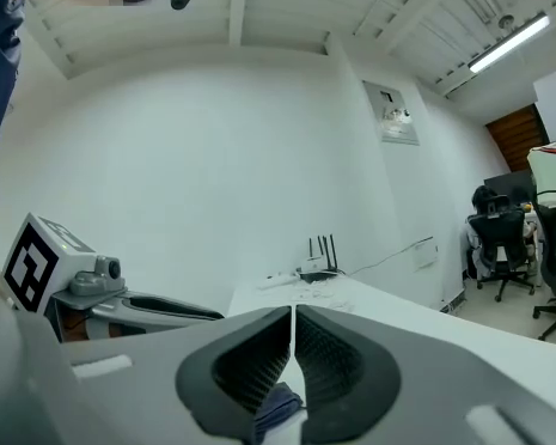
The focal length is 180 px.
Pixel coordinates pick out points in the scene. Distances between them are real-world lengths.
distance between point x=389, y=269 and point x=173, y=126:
173.4 cm
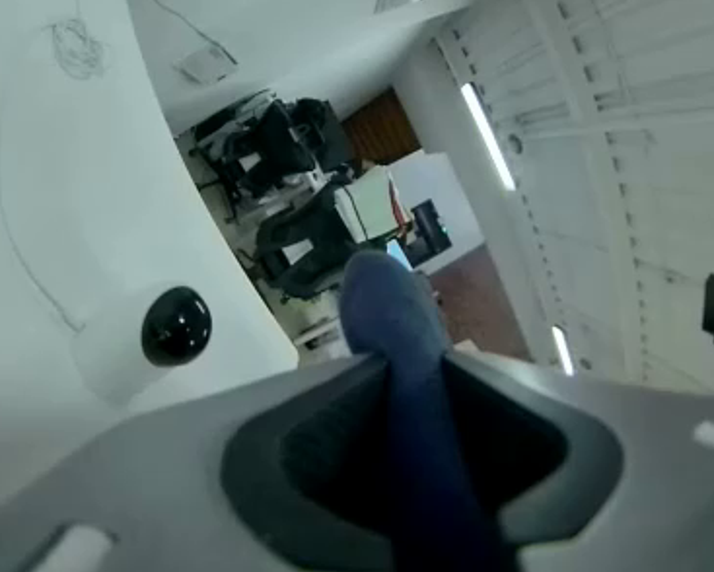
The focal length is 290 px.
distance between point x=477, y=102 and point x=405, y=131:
253.3 cm
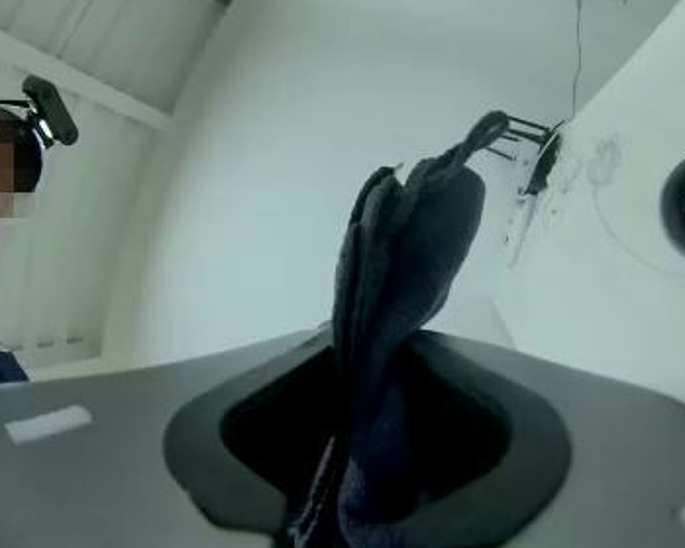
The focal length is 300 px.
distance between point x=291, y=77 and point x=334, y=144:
44.4 cm
